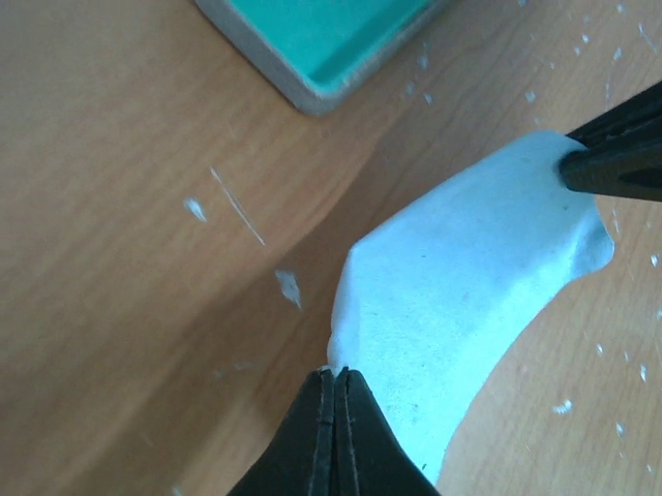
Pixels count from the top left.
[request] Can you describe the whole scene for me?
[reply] A pale blue cloth is stretched between dark gripper tips at the bottom of the view and another dark gripper-like part at the right. Beneath it is a brown wood-grain surface marked with pale scuffs and specks. At the top, part of a grey-edged container with a green interior can be seen.
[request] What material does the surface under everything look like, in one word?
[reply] Wood
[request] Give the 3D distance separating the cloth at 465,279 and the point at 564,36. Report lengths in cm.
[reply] 17
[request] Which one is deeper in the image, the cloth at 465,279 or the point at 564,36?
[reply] point at 564,36
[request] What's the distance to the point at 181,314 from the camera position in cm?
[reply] 12
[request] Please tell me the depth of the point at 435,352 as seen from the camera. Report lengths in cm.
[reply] 12
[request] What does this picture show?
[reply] Dark gripper jaws are at a pale blue cloth, with part of a grey container with a green inside nearby.
